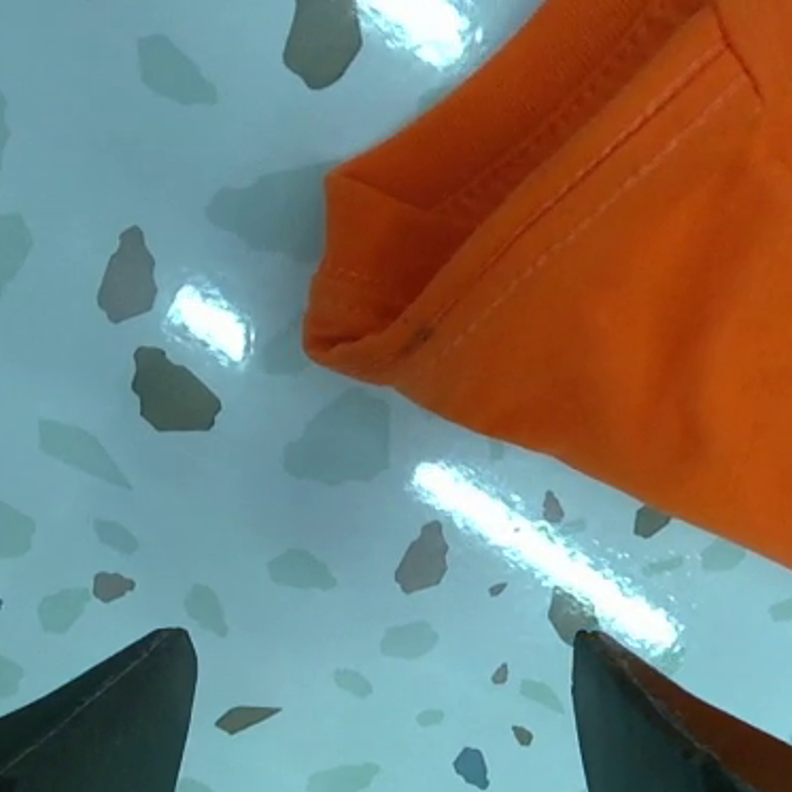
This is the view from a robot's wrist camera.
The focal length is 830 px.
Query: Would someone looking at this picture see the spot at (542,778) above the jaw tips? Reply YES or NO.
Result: NO
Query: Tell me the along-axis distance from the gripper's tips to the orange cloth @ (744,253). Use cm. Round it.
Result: 7
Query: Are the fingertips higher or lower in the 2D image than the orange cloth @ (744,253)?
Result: lower
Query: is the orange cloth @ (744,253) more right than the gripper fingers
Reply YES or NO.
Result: YES
